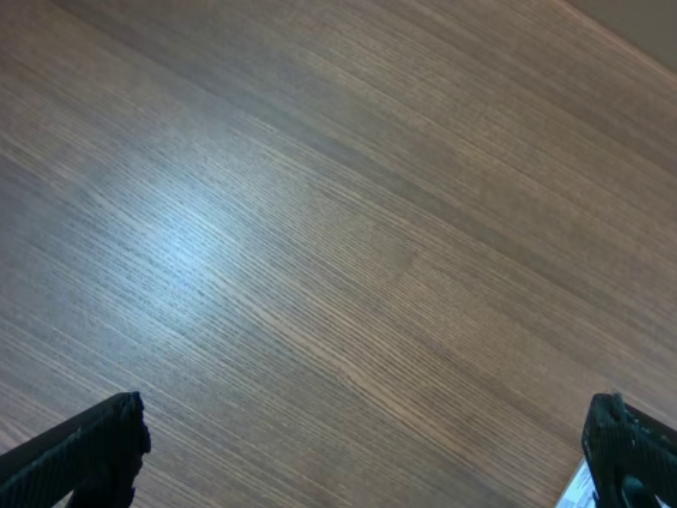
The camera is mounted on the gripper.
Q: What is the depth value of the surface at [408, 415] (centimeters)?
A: 28.6
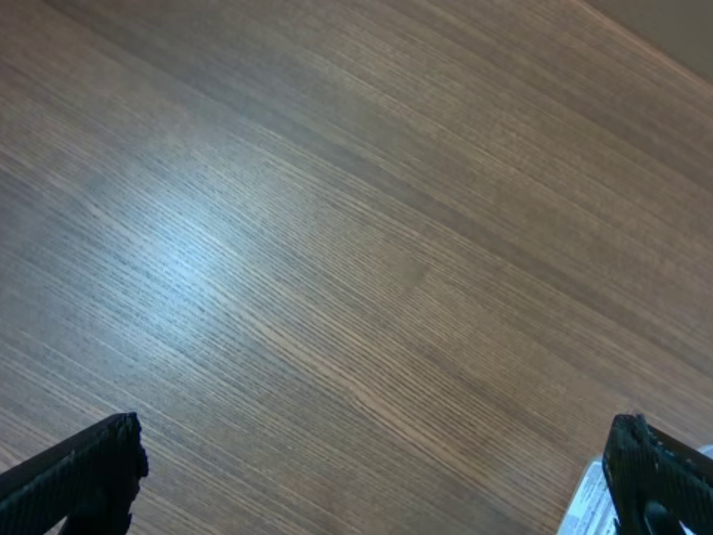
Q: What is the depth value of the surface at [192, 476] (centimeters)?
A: 26.8
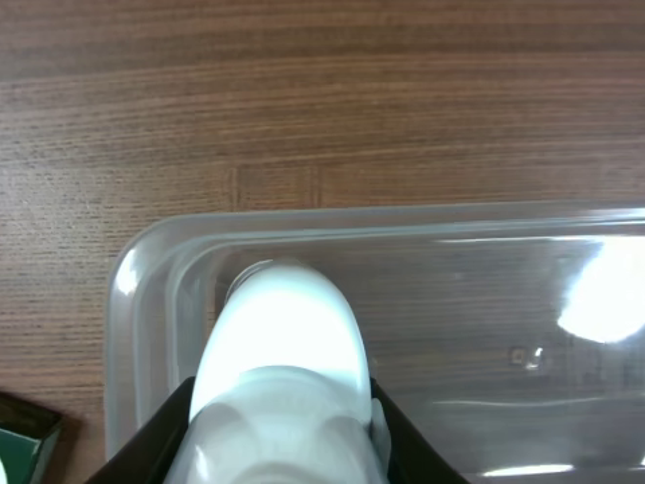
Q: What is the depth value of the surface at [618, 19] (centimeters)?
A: 21.6
